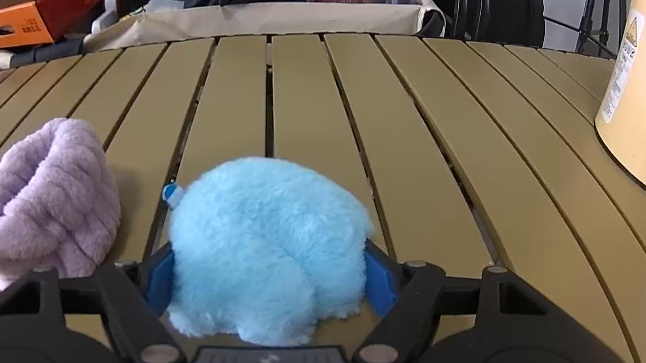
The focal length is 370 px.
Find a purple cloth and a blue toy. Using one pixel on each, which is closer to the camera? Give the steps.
Purple cloth: pixel (48, 206), depth: about 13.6 cm
Blue toy: pixel (268, 240), depth: about 11.6 cm
Compare the depths: 11.6 < 13.6
Answer: blue toy
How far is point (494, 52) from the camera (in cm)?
37.4
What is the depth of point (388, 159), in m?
0.230
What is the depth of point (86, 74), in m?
0.373
